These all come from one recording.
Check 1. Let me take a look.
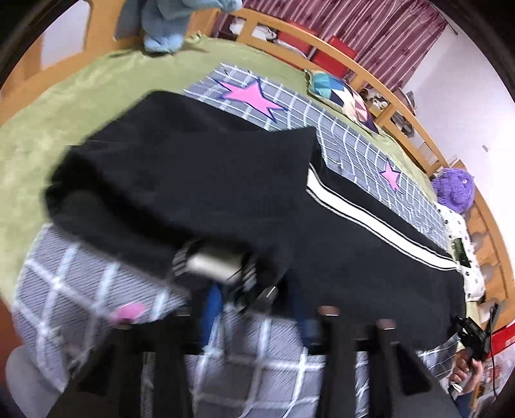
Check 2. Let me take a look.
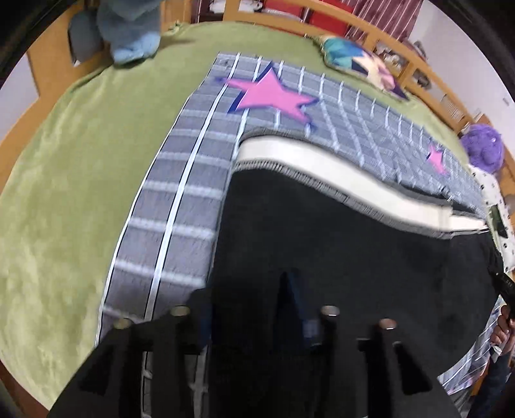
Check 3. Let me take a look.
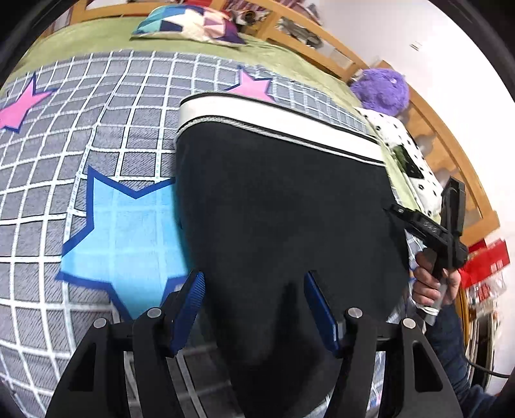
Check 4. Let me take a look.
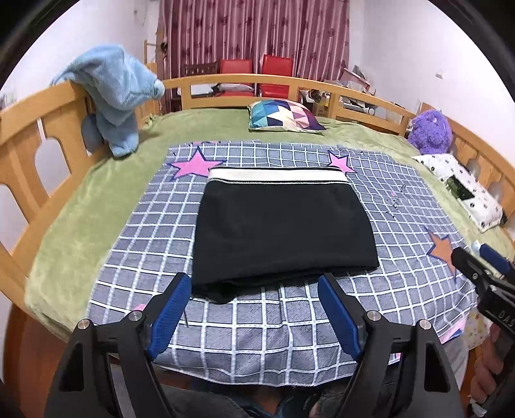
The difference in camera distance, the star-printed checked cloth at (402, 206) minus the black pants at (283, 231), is 16 centimetres.
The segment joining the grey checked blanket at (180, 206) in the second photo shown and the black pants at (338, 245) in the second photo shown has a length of 13 centimetres.
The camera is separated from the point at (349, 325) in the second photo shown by 6 centimetres.
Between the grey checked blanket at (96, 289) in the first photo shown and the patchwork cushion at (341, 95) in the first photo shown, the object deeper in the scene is the patchwork cushion.
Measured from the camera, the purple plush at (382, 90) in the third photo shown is 78 centimetres away.
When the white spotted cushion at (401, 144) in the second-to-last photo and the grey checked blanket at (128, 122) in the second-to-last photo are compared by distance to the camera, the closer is the grey checked blanket.
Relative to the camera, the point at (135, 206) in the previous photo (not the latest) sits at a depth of 15 centimetres.
